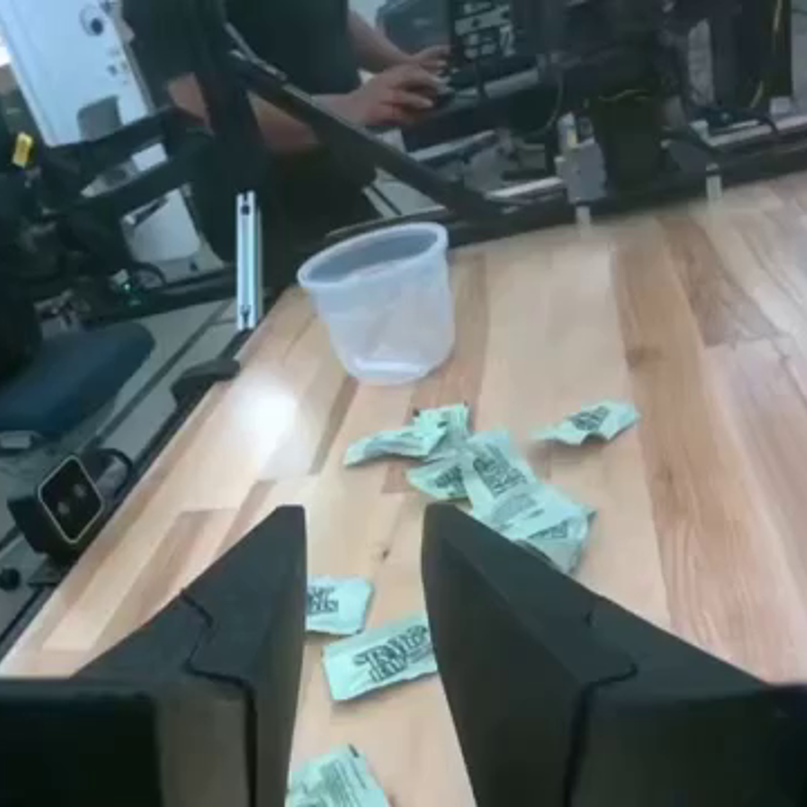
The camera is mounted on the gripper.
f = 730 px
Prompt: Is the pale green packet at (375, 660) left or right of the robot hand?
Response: Looks like right.

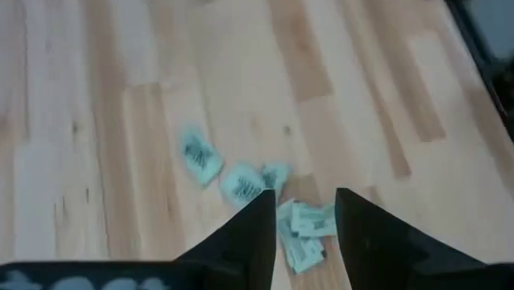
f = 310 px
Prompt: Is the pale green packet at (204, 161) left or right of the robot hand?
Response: Looks like left.

